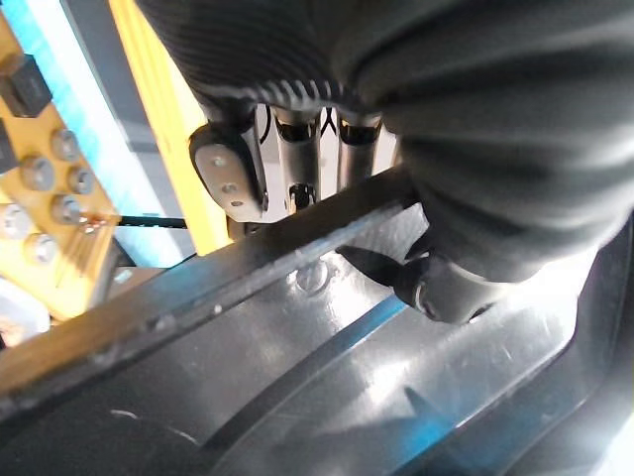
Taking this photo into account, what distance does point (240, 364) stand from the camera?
0.321 feet

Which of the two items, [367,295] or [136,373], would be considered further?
[367,295]

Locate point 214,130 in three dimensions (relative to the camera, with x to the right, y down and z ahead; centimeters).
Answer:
(-3.5, -3.6, 9.3)

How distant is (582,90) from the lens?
4.0 cm

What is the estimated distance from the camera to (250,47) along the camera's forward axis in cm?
6.3

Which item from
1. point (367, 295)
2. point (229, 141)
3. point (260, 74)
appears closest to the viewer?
point (260, 74)

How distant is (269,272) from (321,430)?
9.5 cm

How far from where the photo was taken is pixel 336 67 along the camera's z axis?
64 mm

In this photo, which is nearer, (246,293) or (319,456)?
(246,293)

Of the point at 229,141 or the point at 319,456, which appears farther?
the point at 319,456

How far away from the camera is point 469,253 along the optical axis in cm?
7.2

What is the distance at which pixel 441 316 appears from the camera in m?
0.098

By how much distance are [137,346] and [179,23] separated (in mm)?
68

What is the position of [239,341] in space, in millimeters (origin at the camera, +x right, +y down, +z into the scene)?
(-28, 31, 96)

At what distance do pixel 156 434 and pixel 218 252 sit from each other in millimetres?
57

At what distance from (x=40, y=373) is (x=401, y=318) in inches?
4.64

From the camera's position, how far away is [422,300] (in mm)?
98

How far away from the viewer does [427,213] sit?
7.2 cm

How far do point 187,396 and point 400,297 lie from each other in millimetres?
78

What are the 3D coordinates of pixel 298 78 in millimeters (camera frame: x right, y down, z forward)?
(-6, -40, 71)

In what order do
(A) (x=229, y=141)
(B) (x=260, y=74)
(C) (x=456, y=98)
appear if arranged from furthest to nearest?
(A) (x=229, y=141) → (B) (x=260, y=74) → (C) (x=456, y=98)

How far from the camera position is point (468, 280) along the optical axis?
0.080 metres

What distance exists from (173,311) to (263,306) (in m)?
0.031
